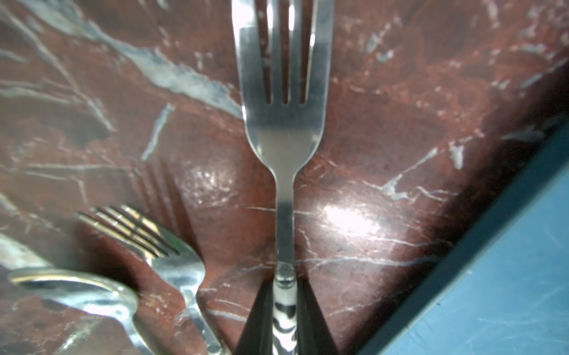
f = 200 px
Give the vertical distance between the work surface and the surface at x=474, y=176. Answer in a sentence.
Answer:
It's 0.0 cm up.
